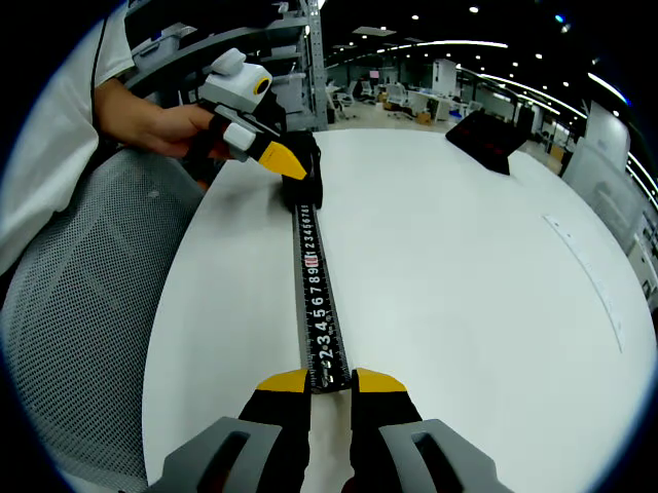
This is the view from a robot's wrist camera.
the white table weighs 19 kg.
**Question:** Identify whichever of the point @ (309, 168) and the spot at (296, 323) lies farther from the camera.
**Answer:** The farther one is the point @ (309, 168).

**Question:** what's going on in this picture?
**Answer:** a gripper with yellow tips is at the end of a black tape with white numbers stretched over a white table, while a person holds another yellow-tipped device at the far end, with an office in the background.

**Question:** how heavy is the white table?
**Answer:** 19 kg

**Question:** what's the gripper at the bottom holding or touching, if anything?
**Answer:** it has the end of a black tape with white numbers between its yellow tips.

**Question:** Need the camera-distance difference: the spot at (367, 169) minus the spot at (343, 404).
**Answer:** Close to 214 mm.

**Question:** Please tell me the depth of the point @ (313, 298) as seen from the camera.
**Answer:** It's about 157 mm away.

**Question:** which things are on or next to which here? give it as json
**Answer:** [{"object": "black numbered tape", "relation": "on", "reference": "white table"}, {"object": "grey mesh chair", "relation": "next to", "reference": "white table"}, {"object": "black angled object", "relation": "on", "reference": "white table"}]

